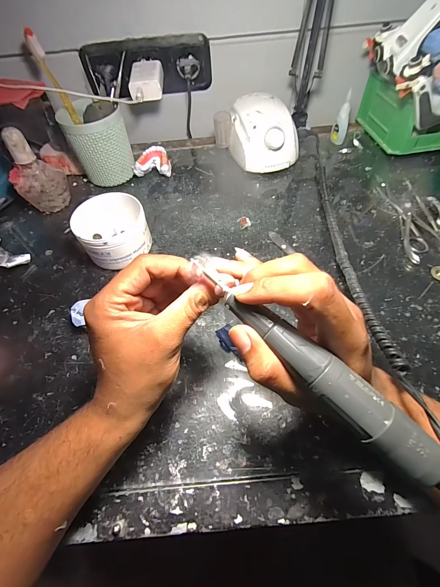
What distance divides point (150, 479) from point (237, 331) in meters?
0.18

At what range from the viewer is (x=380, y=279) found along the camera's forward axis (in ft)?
1.16

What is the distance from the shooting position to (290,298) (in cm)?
14.8

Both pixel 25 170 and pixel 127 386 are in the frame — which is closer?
pixel 127 386

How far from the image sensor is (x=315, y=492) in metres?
0.24

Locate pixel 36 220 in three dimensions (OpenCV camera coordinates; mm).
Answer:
(-303, -120, 456)

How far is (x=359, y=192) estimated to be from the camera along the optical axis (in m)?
0.45

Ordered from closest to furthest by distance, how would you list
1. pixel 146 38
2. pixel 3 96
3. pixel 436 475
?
pixel 436 475
pixel 3 96
pixel 146 38

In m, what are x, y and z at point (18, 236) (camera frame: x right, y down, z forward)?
(-0.317, -0.090, 0.433)

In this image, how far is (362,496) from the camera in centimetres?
23.3

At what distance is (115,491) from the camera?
244 millimetres

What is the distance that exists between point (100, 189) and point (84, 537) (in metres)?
0.48

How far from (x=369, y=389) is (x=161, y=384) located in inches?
5.22

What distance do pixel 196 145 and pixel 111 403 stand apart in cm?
52.9

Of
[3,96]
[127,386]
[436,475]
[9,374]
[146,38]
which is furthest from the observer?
[146,38]

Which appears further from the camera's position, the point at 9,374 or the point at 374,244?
the point at 374,244

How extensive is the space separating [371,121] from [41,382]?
69.6 cm

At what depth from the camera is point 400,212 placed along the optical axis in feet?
1.35

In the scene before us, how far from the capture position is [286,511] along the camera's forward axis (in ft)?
0.75

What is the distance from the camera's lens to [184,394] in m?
0.29

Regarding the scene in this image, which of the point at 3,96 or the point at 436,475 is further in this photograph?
the point at 3,96

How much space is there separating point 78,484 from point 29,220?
0.42 m

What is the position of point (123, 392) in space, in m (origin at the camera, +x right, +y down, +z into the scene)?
(-0.067, 0.068, 0.191)
